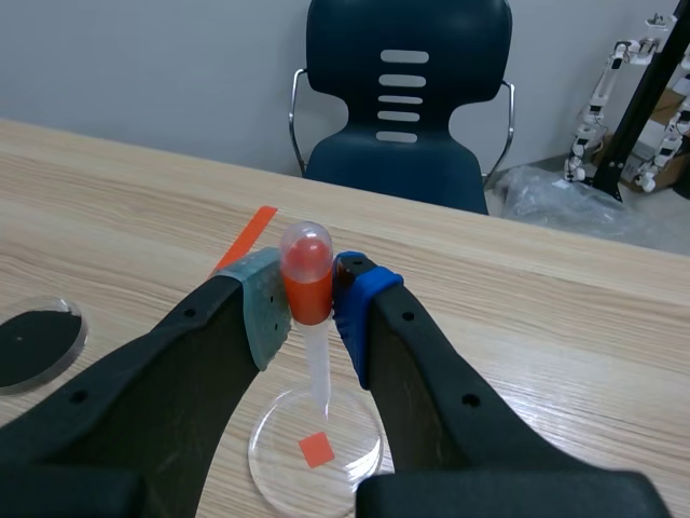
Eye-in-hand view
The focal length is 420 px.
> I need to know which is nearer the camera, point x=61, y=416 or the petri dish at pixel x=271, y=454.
point x=61, y=416
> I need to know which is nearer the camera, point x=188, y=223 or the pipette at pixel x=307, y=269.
the pipette at pixel x=307, y=269
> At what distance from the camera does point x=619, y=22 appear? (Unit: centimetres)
approximately 125.5 centimetres
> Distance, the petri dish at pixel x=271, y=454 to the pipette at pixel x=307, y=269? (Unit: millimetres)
approximately 235 millimetres
